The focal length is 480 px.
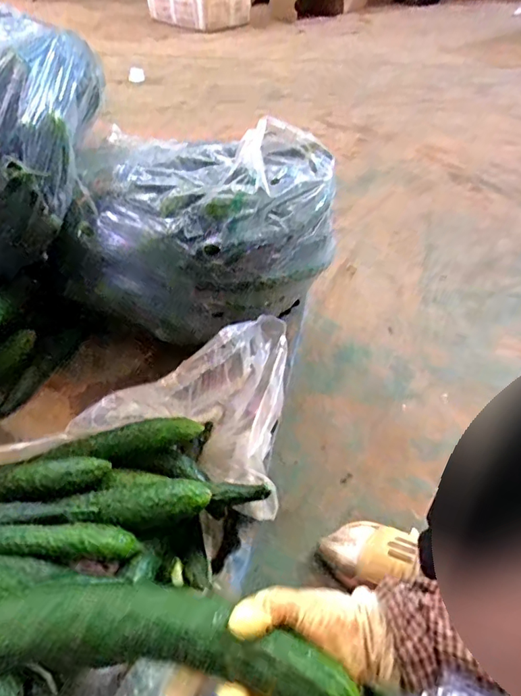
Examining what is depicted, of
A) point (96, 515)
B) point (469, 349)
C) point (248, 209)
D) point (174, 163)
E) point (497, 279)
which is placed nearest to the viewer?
point (96, 515)

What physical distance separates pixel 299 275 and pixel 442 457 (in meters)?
0.406

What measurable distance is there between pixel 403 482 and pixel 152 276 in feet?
1.730

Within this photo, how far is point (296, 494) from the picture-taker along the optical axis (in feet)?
2.563

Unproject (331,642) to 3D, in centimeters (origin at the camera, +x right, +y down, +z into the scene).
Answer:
(5.0, 20.9, 34.4)

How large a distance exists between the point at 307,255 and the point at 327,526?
0.423 metres

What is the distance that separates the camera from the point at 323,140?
1.567m

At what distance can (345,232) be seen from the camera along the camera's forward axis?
4.186ft

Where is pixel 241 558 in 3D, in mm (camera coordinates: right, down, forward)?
(-22, 245, 563)

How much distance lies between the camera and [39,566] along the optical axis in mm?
475

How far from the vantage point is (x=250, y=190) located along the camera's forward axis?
629 mm

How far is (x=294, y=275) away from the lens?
73.4 cm

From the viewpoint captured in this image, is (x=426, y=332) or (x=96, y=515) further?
(x=426, y=332)

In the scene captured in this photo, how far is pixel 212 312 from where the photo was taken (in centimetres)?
70.5

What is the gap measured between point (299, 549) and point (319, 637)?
396 millimetres

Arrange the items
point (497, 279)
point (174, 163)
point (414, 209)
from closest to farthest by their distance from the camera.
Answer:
point (174, 163)
point (497, 279)
point (414, 209)

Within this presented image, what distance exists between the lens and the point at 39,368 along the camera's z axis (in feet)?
2.472

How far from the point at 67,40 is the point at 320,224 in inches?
17.10

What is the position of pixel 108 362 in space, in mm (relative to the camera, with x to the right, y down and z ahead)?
(-246, 23, 781)

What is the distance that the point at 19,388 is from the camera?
74.9 cm

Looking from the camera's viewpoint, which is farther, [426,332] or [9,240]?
[426,332]

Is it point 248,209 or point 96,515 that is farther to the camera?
point 248,209

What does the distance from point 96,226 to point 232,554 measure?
18.37 inches
